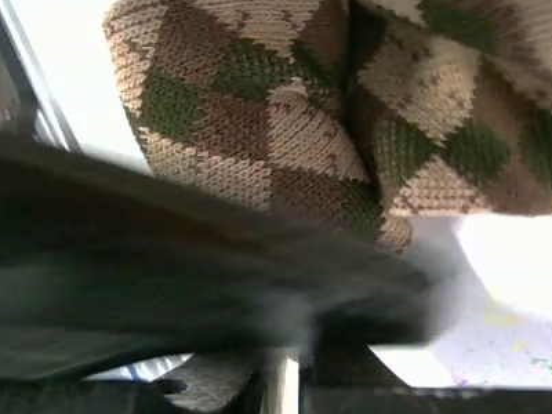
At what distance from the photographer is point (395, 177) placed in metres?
0.10

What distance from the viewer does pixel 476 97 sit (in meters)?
0.09

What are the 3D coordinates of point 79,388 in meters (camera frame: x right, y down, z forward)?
(-0.012, 0.011, 0.035)

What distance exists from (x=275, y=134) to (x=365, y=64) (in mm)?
23

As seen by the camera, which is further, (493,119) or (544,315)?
(544,315)

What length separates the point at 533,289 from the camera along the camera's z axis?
112 mm

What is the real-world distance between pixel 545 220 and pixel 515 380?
0.04m

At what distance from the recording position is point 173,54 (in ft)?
0.34

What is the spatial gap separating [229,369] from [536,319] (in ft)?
0.23

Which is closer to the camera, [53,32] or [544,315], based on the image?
[544,315]

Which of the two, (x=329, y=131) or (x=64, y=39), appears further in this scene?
(x=64, y=39)

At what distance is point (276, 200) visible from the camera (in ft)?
0.36

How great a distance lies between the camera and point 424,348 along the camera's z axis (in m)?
0.14

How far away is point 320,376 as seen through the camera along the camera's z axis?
0.08 m

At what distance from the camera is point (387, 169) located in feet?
0.34

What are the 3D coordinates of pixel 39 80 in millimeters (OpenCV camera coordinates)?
(-144, -77, 344)

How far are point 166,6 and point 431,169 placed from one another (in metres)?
0.06

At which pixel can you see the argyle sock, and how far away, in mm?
(280,95), 108 mm
